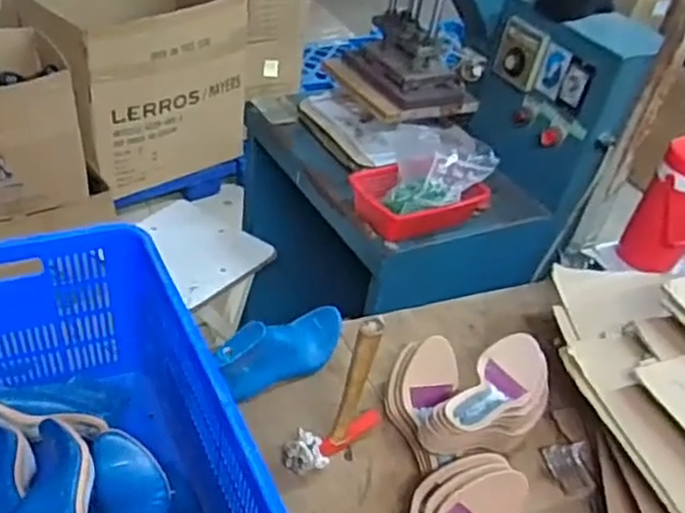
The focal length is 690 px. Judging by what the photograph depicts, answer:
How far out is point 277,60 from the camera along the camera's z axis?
287.7cm

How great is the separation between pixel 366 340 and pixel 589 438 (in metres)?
0.384

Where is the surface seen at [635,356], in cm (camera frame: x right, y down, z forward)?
(39.3, 14.2, 97.7)

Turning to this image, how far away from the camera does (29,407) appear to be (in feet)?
3.508

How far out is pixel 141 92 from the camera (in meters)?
2.389

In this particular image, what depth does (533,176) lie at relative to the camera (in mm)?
1465

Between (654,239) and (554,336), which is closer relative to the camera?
(554,336)

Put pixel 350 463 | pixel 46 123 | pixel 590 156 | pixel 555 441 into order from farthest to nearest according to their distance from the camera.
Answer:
pixel 46 123
pixel 590 156
pixel 555 441
pixel 350 463

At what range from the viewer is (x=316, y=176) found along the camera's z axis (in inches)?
54.90

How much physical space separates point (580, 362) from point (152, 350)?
0.647m

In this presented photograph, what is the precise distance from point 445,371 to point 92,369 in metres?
0.586

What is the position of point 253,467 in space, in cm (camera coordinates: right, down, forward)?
(-9.5, 22.7, 70.6)

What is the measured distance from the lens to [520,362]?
98.2cm

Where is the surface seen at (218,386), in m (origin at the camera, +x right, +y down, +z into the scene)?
(-0.146, 0.153, 0.782)

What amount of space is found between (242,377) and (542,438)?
1.492 ft

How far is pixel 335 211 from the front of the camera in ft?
4.366

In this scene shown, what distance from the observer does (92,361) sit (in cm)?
111.8

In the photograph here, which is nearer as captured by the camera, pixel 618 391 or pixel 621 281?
pixel 618 391

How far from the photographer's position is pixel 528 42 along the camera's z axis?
1.416 m

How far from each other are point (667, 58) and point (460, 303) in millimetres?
491

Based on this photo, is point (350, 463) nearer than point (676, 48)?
Yes

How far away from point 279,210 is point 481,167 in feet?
1.960

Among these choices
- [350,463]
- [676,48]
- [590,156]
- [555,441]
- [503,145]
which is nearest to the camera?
[350,463]
